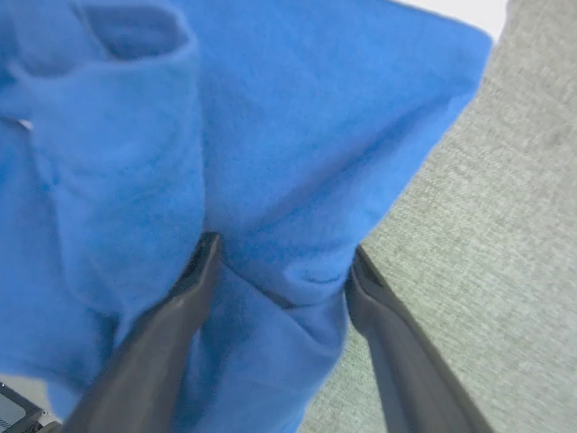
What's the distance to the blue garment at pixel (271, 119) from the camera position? 0.091 m
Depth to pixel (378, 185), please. 0.092 m
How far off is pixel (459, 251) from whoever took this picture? 0.102 m
